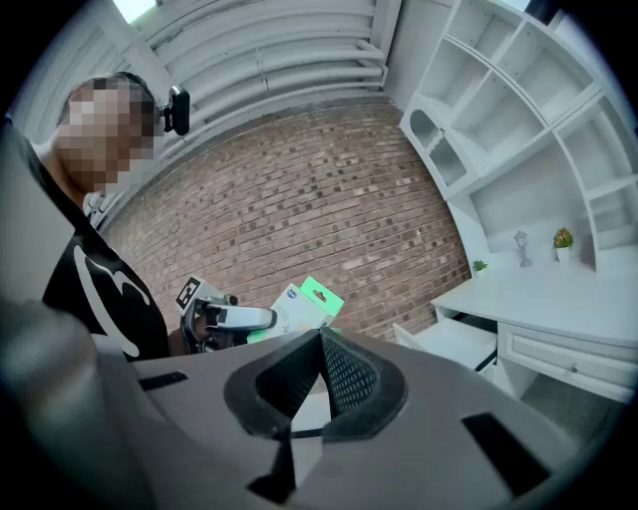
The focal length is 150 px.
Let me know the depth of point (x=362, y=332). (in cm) That's 79.5 centimetres.
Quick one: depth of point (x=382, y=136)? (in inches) The depth is 37.5 inches.
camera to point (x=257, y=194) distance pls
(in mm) Point (x=257, y=194) sits about 910 millimetres away.
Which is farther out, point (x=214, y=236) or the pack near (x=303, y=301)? Point (x=214, y=236), it's more distant.
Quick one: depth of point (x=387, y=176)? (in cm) Its depth is about 90.8 centimetres.
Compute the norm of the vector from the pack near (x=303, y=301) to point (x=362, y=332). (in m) The distance is about 0.769 metres.
